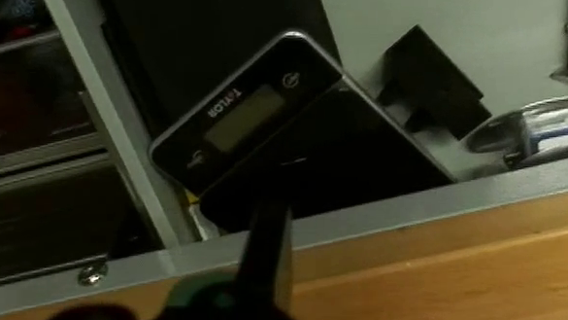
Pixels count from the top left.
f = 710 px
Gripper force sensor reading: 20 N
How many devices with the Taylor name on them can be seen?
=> There is one device with the Taylor name.
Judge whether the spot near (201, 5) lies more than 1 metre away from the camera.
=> no
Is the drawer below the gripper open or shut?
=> The drawer is open.
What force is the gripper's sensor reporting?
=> The gripper's force sensor reports 20 N.
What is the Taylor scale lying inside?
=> An open drawer
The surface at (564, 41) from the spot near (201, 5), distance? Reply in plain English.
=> Measured point to point, the surface at (564, 41) and the spot near (201, 5) are 0.256 metres apart.
